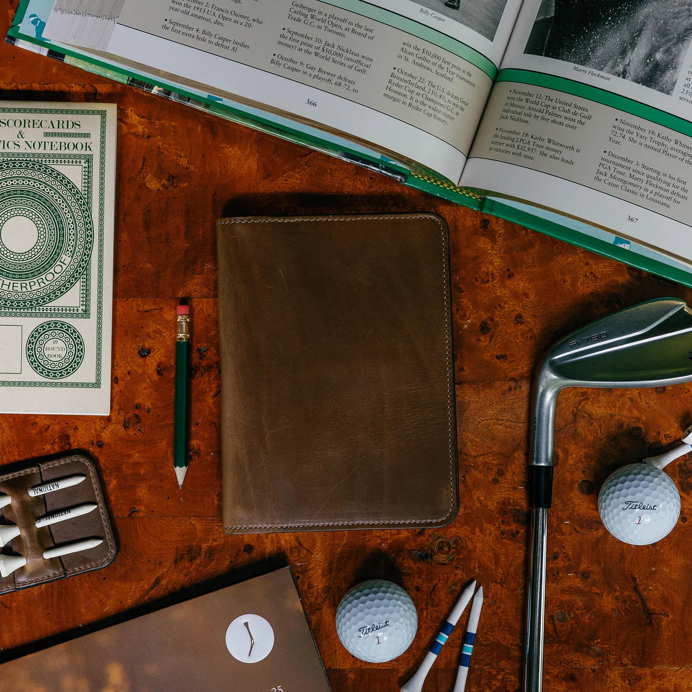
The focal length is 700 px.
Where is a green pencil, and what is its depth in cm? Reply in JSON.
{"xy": [181, 395], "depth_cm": 36.9}
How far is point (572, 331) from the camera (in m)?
0.366
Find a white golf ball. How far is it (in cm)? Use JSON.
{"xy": [376, 621], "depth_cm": 35.1}
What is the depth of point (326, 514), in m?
0.363
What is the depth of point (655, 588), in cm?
37.1
